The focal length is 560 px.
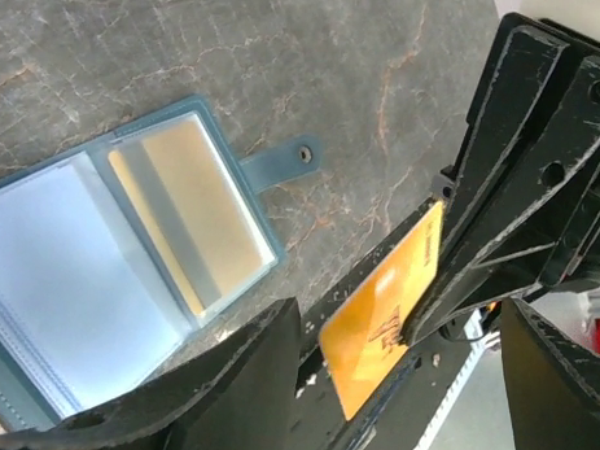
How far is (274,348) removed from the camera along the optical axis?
117 millimetres

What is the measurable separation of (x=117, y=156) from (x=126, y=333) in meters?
0.079

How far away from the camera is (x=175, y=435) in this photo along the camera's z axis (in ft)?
0.232

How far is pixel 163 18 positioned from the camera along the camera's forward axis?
0.310 m

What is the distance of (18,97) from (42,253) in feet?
0.216

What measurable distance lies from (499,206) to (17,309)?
0.183 meters

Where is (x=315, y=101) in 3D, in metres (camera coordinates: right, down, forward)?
(0.012, -0.084, 0.389)

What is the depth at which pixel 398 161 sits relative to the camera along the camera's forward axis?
454mm

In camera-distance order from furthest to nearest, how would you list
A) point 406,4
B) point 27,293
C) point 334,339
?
point 406,4, point 27,293, point 334,339

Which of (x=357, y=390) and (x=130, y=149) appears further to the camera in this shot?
(x=130, y=149)

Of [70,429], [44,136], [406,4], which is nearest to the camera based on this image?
[70,429]

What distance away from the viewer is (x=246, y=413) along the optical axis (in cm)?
9.7

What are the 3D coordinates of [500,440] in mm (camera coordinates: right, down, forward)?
(195, 211, 518)

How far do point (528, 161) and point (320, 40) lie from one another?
0.240 metres

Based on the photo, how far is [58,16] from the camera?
0.271 meters

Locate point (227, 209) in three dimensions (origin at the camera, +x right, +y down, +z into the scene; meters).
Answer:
(-0.037, -0.008, 0.310)

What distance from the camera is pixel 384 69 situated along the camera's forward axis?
456mm

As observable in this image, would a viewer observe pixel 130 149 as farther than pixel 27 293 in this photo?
Yes

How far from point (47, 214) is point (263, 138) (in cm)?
14.0

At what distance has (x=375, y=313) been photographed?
16.9cm

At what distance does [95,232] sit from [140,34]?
10.7 cm

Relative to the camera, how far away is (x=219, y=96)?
33.0 centimetres

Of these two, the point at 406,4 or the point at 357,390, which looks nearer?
the point at 357,390
